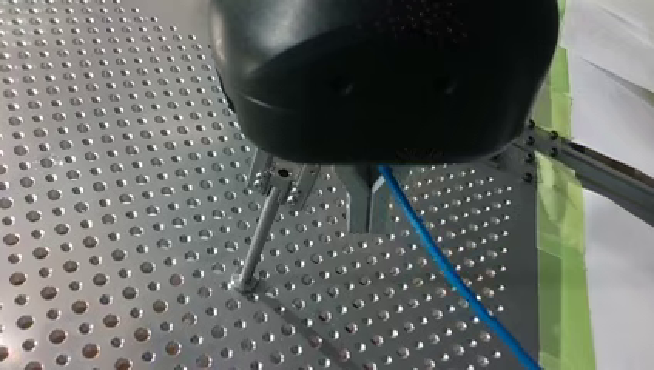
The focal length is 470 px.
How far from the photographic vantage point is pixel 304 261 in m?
0.346

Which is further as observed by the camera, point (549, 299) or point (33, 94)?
point (549, 299)

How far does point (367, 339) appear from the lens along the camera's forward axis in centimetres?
32.5

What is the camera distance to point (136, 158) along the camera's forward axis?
35.4 cm

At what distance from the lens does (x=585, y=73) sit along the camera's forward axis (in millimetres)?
659

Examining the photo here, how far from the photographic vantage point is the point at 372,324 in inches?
13.10

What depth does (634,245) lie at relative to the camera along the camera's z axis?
0.472 m

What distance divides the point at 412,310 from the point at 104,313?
0.684ft

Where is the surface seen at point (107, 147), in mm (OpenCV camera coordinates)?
(-168, -39, 352)

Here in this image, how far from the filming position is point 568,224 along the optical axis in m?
0.459

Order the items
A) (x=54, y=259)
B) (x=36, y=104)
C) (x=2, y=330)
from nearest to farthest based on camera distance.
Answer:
(x=2, y=330) → (x=54, y=259) → (x=36, y=104)

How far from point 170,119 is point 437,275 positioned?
0.824 feet

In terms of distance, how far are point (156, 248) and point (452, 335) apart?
8.67 inches

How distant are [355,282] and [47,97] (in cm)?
27.5

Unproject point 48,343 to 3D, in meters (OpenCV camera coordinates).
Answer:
(-0.160, 0.081, 0.265)

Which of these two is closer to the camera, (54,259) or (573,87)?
(54,259)

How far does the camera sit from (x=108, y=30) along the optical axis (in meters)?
0.425
